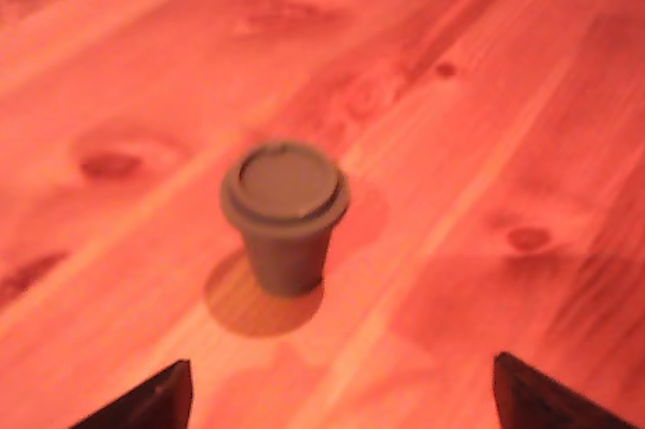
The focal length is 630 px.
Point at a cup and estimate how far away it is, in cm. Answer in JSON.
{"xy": [284, 192], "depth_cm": 17.0}
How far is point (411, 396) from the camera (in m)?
0.174
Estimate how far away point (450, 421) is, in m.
0.169
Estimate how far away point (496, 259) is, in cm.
20.7
